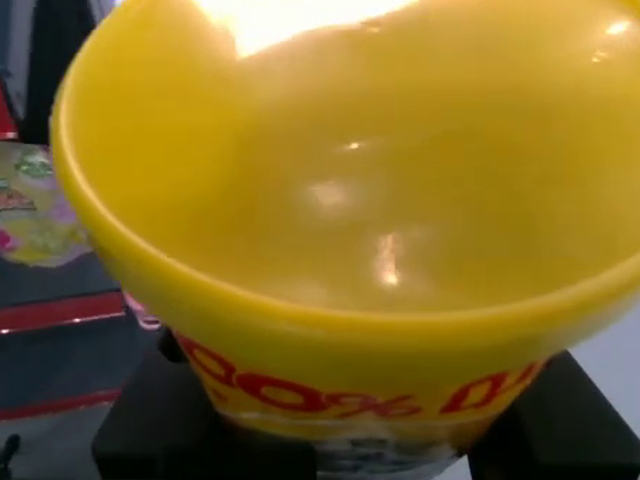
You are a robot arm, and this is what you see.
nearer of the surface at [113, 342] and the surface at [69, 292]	The surface at [69, 292].
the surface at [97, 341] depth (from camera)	1014 millimetres.
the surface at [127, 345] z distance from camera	1020 millimetres.
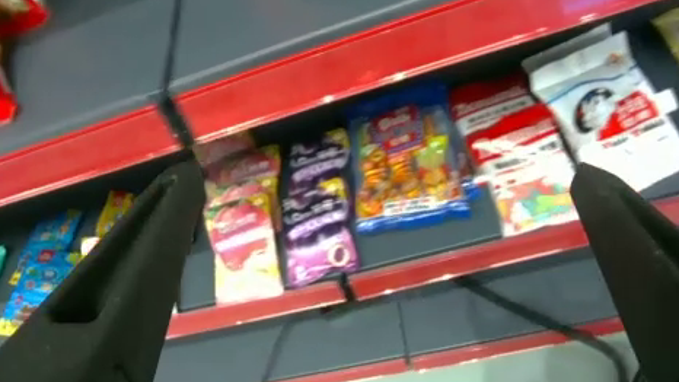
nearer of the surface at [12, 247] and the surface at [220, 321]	The surface at [220, 321].
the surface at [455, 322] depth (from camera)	1007 millimetres.
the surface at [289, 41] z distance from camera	343 millimetres.
